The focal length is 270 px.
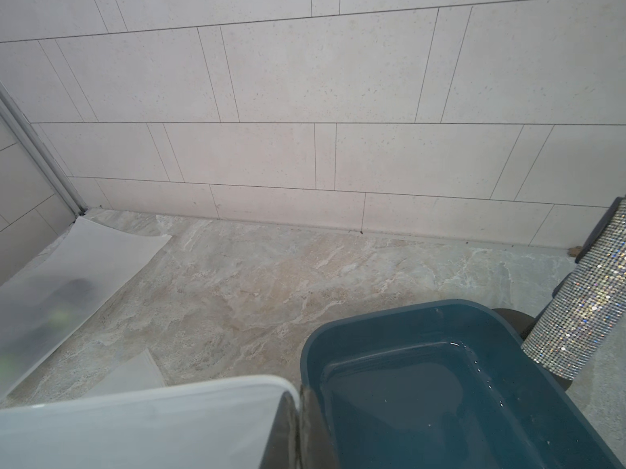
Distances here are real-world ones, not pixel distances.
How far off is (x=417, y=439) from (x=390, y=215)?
1.140 ft

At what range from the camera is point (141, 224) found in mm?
612

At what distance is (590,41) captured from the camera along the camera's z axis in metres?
0.36

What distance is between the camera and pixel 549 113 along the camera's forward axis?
16.08 inches

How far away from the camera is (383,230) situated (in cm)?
57.1

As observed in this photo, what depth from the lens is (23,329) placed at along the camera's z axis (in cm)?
40.3

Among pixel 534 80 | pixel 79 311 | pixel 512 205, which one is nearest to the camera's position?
pixel 534 80

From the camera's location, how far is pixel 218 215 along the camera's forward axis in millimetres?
628

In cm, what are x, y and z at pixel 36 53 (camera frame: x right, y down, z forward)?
(-50.2, -30.8, 47.6)

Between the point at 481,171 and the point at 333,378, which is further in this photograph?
the point at 481,171

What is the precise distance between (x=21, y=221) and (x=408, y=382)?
0.84 metres

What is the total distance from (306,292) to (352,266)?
9.6 centimetres

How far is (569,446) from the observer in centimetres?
25.9

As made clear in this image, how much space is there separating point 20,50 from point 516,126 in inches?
33.38

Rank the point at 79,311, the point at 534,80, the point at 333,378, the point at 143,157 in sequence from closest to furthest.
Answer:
the point at 333,378 → the point at 534,80 → the point at 79,311 → the point at 143,157

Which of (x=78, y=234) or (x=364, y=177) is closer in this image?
(x=364, y=177)

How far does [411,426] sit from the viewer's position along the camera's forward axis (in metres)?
0.32

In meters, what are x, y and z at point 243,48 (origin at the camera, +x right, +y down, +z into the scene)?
(-0.106, -0.261, 0.417)

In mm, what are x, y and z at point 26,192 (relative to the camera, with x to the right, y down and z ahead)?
(-656, -91, 586)

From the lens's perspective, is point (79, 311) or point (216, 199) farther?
point (216, 199)

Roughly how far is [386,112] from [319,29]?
145mm

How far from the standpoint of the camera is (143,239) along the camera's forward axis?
56.4 cm

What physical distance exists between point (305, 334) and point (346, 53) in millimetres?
383
